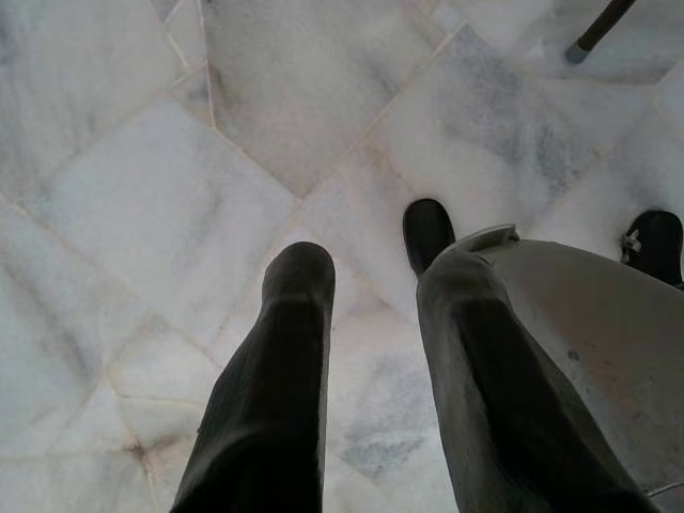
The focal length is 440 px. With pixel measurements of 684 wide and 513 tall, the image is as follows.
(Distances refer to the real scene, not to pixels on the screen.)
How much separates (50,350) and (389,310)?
0.550 m

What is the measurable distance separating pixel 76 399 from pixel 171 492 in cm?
22.0

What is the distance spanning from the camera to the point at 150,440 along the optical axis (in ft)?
2.333

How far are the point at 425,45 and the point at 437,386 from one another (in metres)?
0.602

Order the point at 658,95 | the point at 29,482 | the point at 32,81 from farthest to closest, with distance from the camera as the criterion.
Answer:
the point at 29,482 → the point at 32,81 → the point at 658,95

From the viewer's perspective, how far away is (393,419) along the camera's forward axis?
0.666 metres

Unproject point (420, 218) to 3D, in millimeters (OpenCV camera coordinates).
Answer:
(106, -49, 610)

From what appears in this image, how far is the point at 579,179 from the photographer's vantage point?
0.603 meters

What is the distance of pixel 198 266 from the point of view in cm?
66.0

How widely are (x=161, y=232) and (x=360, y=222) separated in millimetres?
300

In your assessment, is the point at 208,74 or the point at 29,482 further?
the point at 29,482

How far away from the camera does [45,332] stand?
701 mm

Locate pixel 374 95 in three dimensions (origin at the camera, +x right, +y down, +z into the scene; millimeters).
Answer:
(42, -219, 607)

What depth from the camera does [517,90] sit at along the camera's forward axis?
0.592 meters

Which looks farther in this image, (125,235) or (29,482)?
(29,482)

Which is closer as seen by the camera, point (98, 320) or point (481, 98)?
point (481, 98)

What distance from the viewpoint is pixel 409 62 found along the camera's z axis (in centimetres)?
59.8

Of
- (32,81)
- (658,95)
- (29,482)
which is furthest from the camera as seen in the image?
(29,482)

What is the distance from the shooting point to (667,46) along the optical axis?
0.567 metres

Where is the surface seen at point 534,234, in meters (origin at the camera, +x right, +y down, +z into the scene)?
(0.270, -0.027, 0.619)

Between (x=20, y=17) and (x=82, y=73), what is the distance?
118 mm

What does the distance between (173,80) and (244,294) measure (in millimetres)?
325

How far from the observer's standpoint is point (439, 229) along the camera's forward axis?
60.3 centimetres
